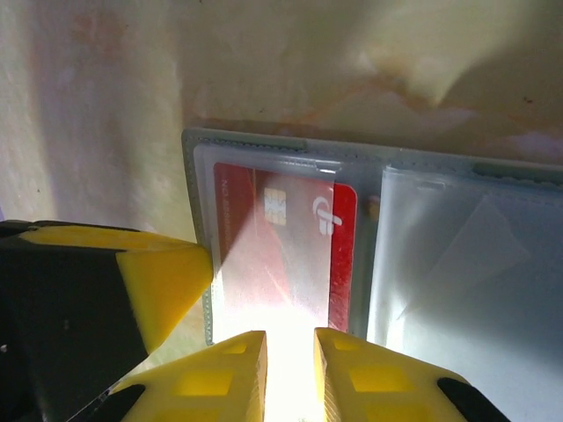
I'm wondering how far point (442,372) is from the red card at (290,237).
Straight line: 53 millimeters.

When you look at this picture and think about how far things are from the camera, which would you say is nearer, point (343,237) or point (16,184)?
Closer: point (343,237)

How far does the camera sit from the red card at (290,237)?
Somewhere near 103 millimeters.

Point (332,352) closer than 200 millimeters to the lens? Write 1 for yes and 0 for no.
1

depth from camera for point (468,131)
74 millimeters, roughly.

